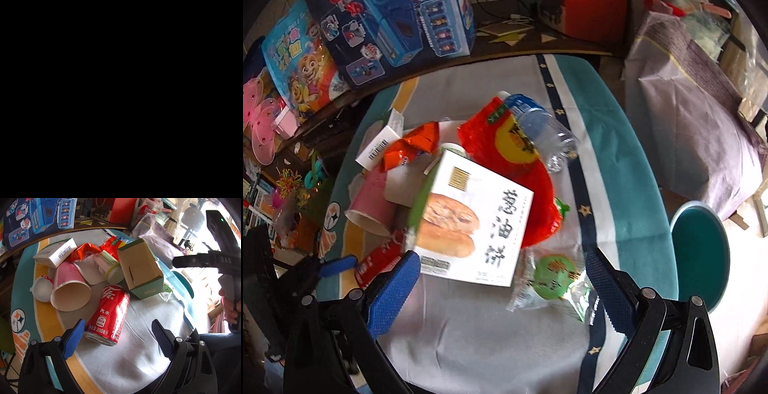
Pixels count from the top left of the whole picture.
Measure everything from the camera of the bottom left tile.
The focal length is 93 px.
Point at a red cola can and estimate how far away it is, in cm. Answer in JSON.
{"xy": [109, 316], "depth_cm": 12.2}
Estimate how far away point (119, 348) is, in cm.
14.9
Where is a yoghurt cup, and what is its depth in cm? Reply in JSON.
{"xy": [107, 266], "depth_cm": 19.9}
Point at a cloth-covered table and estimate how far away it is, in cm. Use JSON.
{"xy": [135, 364], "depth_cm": 13.4}
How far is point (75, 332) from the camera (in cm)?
8.4
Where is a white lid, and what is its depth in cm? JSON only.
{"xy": [42, 290], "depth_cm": 15.1}
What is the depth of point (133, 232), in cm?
57.4
